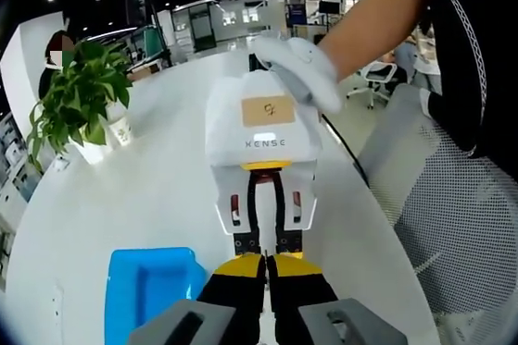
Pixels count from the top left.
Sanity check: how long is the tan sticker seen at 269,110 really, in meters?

Based on the photo, the length of the tan sticker seen at 269,110 is estimated at 0.025 m.

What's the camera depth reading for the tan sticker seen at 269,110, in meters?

From where the picture was taken, the tan sticker seen at 269,110 is about 0.093 m away.

